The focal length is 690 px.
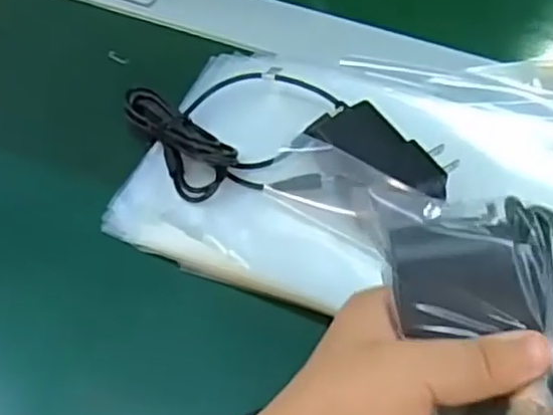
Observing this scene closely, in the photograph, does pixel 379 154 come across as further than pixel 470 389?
Yes

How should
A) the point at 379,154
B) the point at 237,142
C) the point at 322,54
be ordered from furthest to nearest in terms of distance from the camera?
the point at 322,54
the point at 237,142
the point at 379,154

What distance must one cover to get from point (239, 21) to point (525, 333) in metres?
0.33

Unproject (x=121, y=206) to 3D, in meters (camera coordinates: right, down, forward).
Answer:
(-0.088, 0.000, 0.396)

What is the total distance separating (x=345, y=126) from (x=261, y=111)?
0.212 feet

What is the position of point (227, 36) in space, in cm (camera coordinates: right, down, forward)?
(-3.2, -11.4, 47.4)

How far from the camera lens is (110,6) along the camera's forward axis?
494 millimetres

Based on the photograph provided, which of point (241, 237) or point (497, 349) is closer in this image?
point (497, 349)

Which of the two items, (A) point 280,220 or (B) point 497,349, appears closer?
(B) point 497,349

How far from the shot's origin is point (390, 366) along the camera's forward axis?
214mm

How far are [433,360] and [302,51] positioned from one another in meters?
0.29

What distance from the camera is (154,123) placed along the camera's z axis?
40.3cm

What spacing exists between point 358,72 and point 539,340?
0.828ft

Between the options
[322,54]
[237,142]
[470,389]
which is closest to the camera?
[470,389]

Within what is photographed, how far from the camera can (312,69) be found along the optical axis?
1.402 feet

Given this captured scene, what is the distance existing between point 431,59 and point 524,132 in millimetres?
94

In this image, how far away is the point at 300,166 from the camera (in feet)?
1.24

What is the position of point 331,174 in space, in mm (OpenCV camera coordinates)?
(30, -17, 370)

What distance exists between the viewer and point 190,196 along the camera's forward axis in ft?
1.26

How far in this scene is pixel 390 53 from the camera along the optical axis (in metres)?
0.47

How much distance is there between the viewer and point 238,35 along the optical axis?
473mm

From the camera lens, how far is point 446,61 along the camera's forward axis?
18.14 inches
